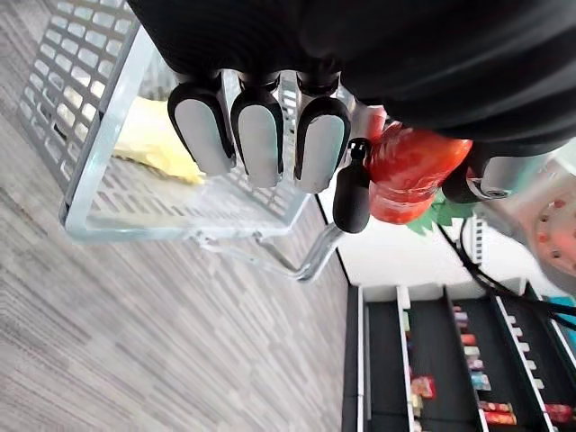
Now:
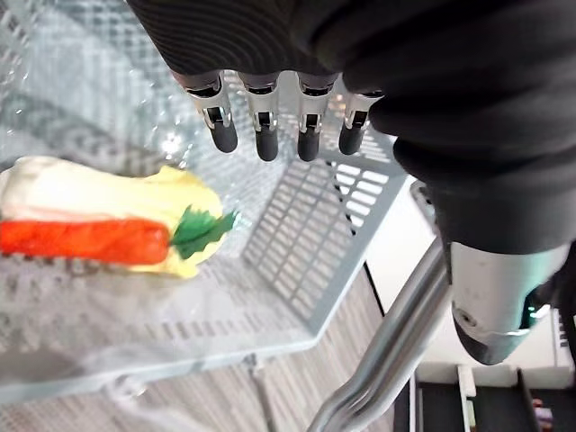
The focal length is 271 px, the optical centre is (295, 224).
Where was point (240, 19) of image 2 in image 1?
on the gripper
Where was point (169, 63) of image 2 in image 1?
on the gripper
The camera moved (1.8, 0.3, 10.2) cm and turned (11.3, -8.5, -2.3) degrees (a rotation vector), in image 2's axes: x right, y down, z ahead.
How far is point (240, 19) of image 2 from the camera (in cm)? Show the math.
In image 1: it moves with the camera, so can't triangulate
Depth ≈ 6.3 cm
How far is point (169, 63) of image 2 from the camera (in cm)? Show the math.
In image 1: it moves with the camera, so can't triangulate
Depth ≈ 8.3 cm
